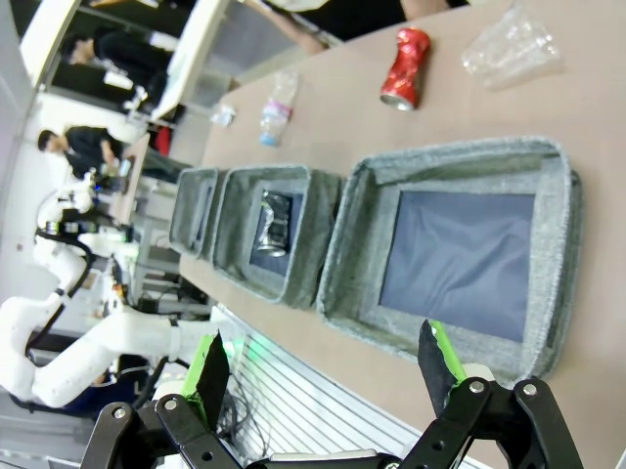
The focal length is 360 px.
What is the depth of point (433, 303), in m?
0.41
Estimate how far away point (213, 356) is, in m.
0.13
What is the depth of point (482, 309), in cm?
35.5
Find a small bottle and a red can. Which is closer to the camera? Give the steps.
Small bottle: at (277, 111), depth ≈ 72.3 cm
Red can: at (398, 93), depth ≈ 45.8 cm
Depths: 45.8 < 72.3
Answer: red can
